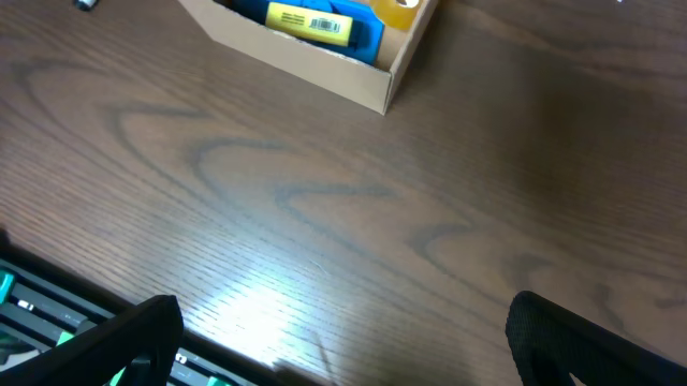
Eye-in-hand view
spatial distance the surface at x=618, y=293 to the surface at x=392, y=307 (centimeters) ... 20.7
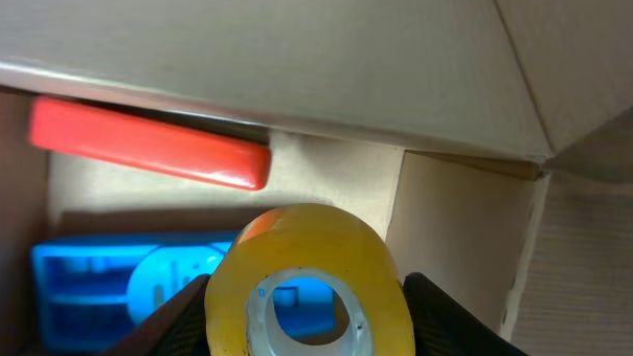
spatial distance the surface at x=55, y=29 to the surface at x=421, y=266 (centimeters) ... 14.8
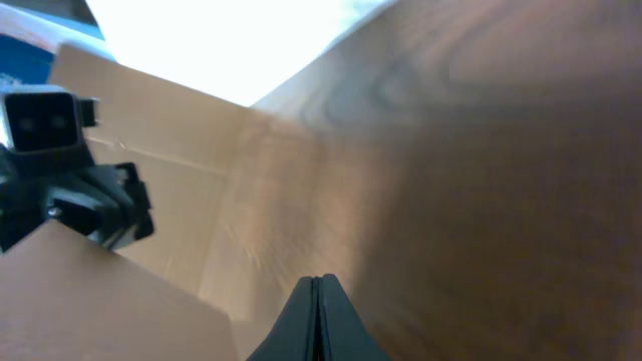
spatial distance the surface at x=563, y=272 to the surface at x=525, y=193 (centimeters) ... 4.2
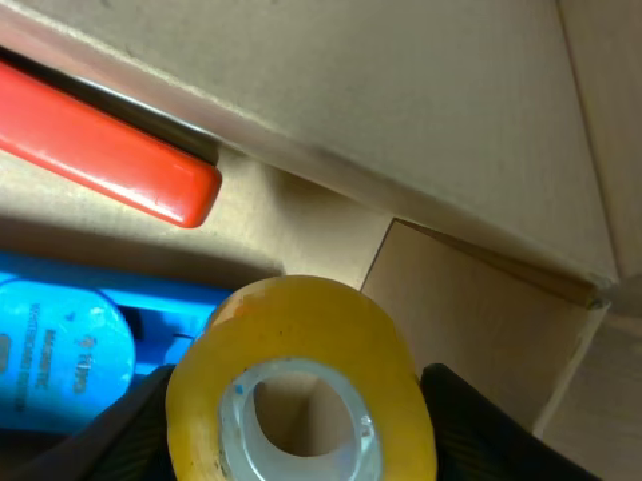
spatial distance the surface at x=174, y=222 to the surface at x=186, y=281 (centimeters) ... 4.6
